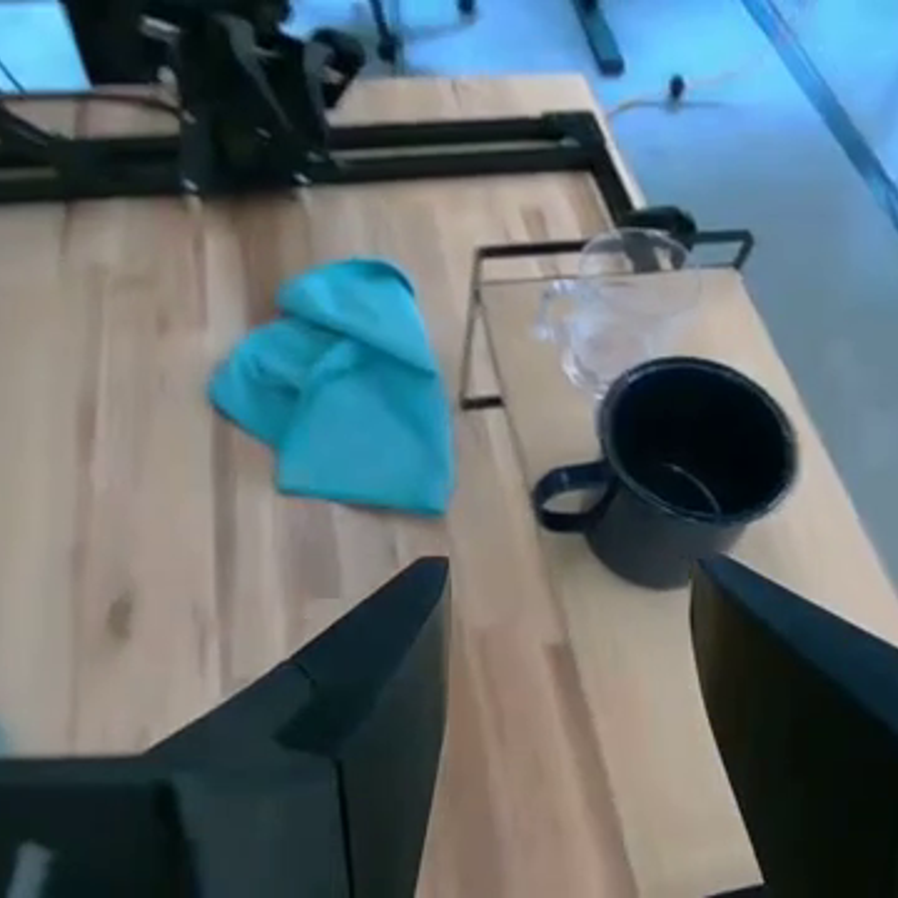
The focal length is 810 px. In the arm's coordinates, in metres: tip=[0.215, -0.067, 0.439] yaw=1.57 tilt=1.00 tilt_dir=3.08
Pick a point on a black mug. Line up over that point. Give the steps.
Black mug: at (692, 462)
Spot straight below the gripper: below the image
Offset right in the image: about 0.126 m
Offset up in the image: about 0.223 m
Image right, in the arm's axes = (cos(yaw), sin(yaw)) = (cos(1.57), sin(1.57)) = (0.001, 1.000)
Image up, in the arm's axes = (-sin(yaw), cos(yaw)) = (-1.000, 0.001)
Move = offset right * image right + offset up * image up = 0.126 * (0.001, 1.000) + 0.223 * (-1.000, 0.001) = (-0.223, 0.126) m
Goal = tip + move = (0.215, -0.067) + (-0.223, 0.126) = (-0.008, 0.059) m
Distance to move = sqrt((-0.223)^2 + 0.126^2) = 0.256 m
Lined up already (within 0.02 m)? 0.256 >= 0.02, so no
